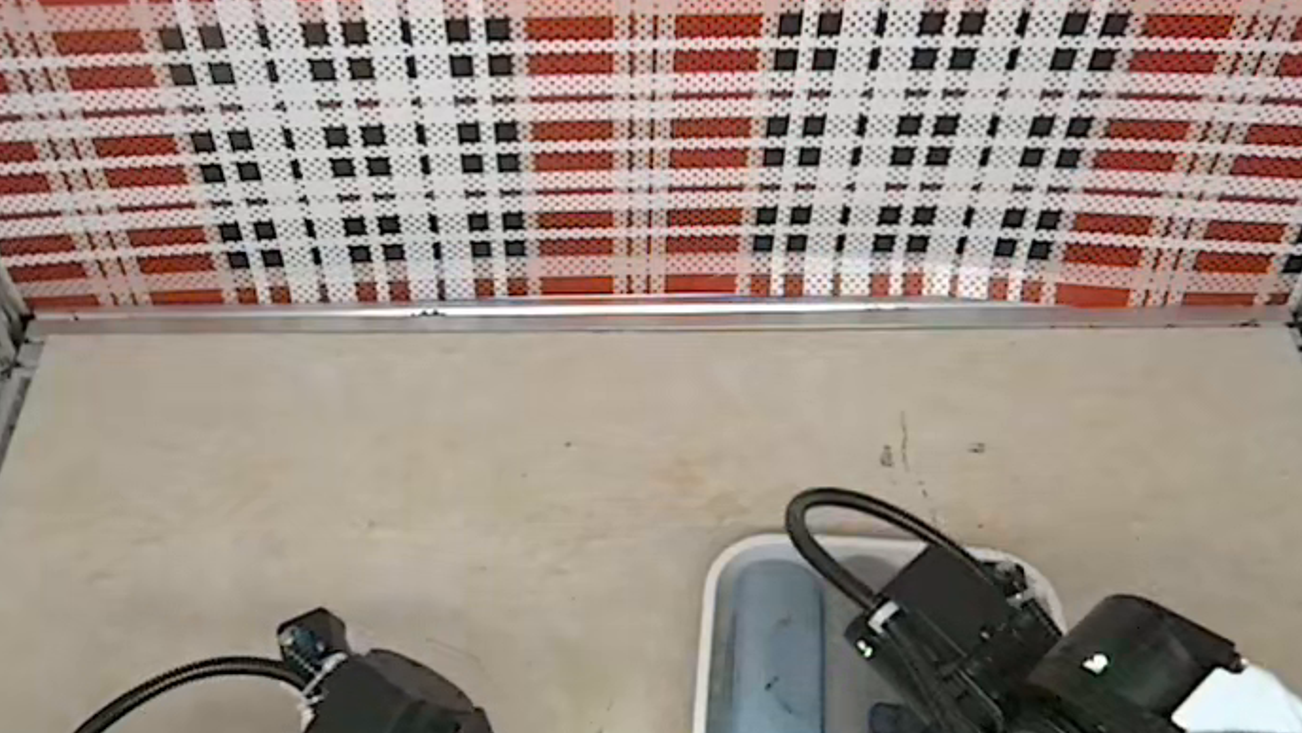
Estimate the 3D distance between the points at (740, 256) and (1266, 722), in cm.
80.5
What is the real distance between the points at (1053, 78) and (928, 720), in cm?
66.5
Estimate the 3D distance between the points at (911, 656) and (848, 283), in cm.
71.3
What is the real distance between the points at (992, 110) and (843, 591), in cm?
63.6
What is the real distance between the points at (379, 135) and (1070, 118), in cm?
56.8
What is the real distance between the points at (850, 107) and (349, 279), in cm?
47.6
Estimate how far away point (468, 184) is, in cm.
119.4
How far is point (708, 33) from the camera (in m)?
1.075
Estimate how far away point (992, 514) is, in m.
1.095
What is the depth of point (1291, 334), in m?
1.238
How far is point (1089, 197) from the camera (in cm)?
120.5
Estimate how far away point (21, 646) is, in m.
1.047
